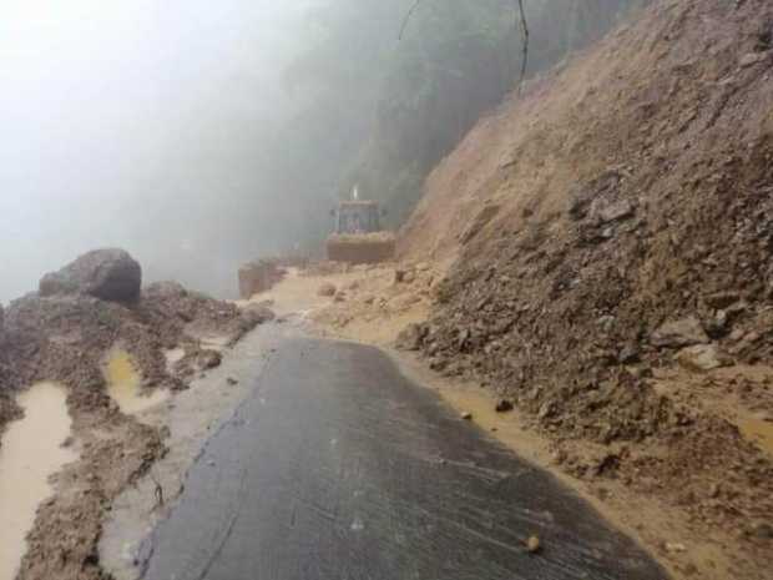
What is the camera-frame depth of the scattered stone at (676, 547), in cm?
452.3
